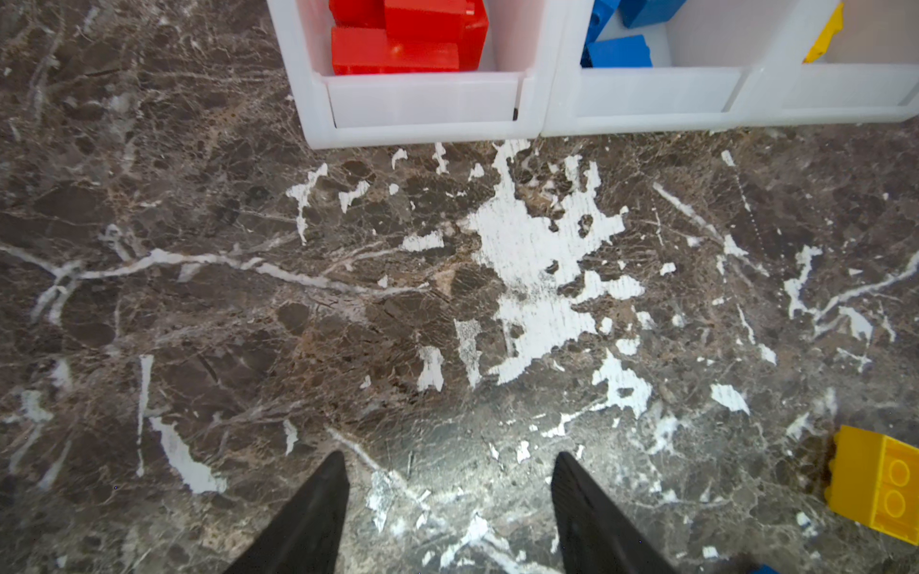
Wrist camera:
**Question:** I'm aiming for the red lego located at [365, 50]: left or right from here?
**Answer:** Left.

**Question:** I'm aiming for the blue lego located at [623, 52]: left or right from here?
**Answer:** Right.

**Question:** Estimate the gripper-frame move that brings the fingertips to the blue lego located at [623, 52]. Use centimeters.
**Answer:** Right by 10.8 centimeters, then up by 11.8 centimeters, then forward by 16.8 centimeters.

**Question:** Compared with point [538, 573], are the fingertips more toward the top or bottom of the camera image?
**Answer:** Top.

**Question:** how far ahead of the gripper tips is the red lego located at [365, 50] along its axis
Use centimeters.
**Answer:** 13.2 centimeters.

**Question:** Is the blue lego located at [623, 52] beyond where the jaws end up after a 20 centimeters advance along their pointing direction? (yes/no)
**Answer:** No.

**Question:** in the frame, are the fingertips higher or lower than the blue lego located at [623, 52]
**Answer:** Lower.

